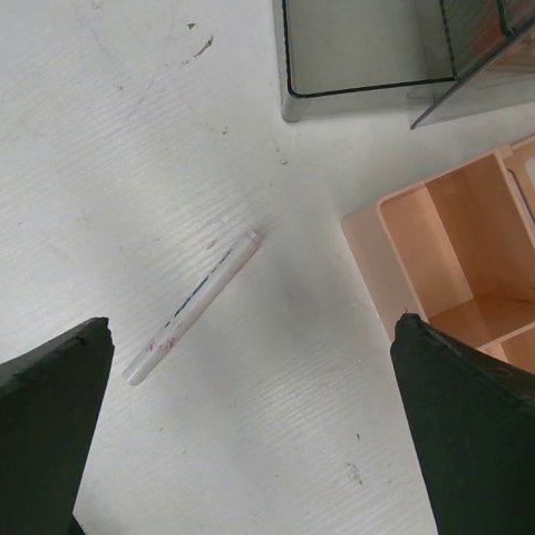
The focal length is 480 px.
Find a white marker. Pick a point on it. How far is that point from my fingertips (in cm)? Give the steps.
Where the fingertips would meet: pixel (251, 329), depth ≈ 14.9 cm
White marker: pixel (243, 247), depth ≈ 30.6 cm
Ahead = object depth - fingertip depth = 30.6 - 14.9 = 15.7 cm
Right of the fingertips ≈ -0.7 cm
Down from the fingertips ≈ -3.3 cm
Total distance = sqrt(ahead^2 + right^2 + down^2) = sqrt(15.7^2 + (-0.7)^2 + (-3.3)^2) = 16.1 cm
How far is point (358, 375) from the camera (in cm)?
31.1
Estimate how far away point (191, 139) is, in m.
0.308
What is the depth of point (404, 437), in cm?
31.2
